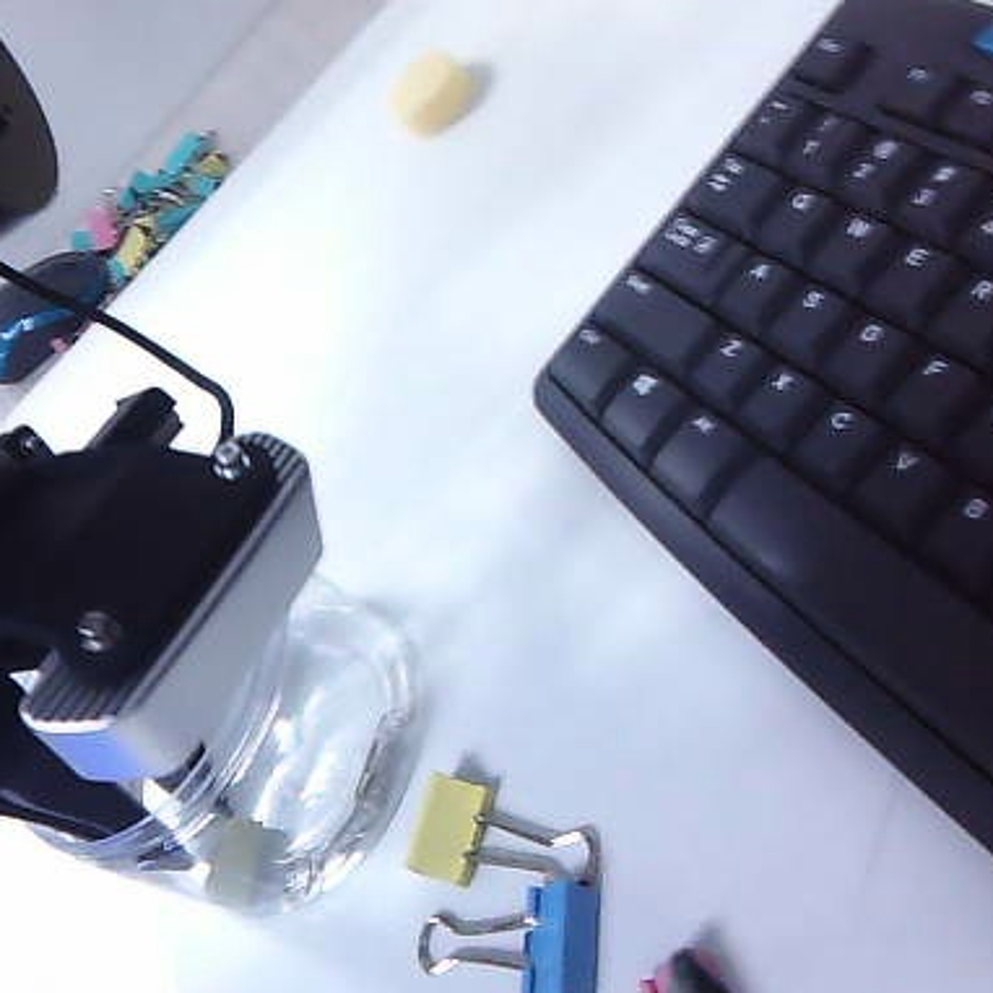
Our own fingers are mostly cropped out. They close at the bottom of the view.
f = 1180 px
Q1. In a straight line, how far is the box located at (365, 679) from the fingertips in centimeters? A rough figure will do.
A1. I estimate 26cm.

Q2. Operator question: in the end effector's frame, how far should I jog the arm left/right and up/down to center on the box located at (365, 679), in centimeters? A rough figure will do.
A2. It's 1cm right and 15cm down.

